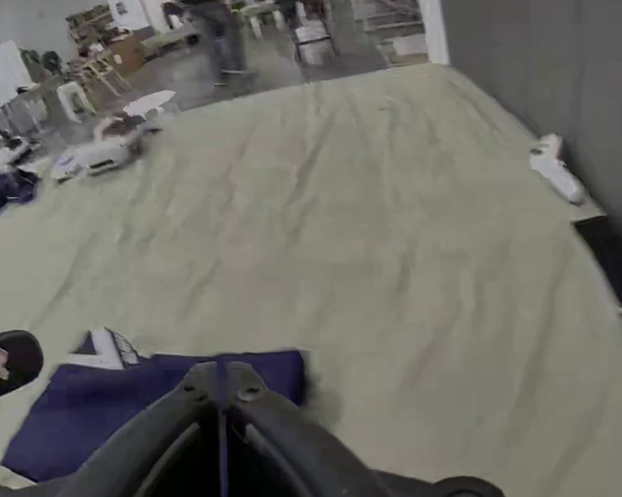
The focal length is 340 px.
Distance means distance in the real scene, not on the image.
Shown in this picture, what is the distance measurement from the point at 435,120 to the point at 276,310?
1.701 ft

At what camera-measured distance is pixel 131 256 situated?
512 millimetres

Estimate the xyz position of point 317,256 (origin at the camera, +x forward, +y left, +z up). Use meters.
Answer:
(0.451, -0.009, -0.010)

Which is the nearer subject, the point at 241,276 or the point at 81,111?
the point at 241,276

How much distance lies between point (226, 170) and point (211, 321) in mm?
367

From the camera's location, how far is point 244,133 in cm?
78.3

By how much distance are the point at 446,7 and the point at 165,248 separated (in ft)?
3.11

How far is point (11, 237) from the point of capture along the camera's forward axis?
0.65 metres

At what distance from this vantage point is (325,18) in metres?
2.71

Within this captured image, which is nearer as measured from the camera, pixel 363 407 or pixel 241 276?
pixel 363 407

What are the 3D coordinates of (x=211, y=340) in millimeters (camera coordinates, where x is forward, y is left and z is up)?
(377, 111, -108)

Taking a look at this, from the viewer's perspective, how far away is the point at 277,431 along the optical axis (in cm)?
7.4

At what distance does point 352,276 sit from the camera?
0.42 m

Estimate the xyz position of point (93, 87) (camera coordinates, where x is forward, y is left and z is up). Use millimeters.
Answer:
(3973, 3123, 2414)

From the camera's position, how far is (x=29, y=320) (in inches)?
16.77

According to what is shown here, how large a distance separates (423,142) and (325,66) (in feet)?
8.62

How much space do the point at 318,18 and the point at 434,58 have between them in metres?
1.90

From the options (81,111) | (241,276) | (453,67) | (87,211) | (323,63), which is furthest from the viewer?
(81,111)

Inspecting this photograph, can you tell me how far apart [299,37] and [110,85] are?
126.33 inches

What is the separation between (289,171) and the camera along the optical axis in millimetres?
612

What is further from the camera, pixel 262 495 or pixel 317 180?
pixel 317 180

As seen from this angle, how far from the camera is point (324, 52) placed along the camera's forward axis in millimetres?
2793

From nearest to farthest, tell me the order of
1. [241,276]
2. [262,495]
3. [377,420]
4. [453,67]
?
[262,495] → [377,420] → [241,276] → [453,67]
